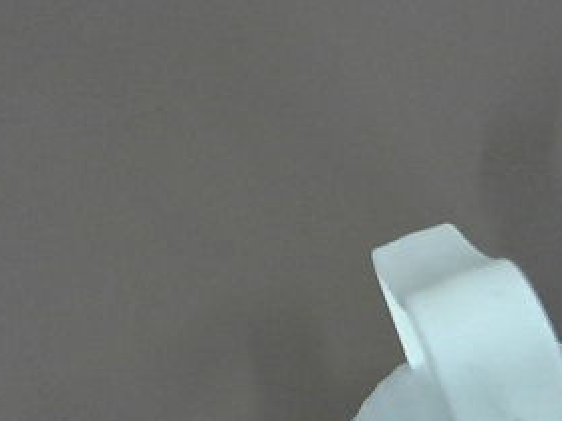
The depth at point 281,63 is 23.3 centimetres.
Relative to the camera, point 142,341 sits at a depth of 24.3 centimetres.
Between point 341,13 and point 417,305, the one closer to the camera is point 417,305.
The depth of point 321,319 is 24.4 centimetres.
Point 162,377 lies at roughly 24.5 centimetres from the camera.
As the crow flies, point 142,341 to point 341,13 is 9.8 centimetres.
Measured from the camera, point 347,417 is 24.8 centimetres away.
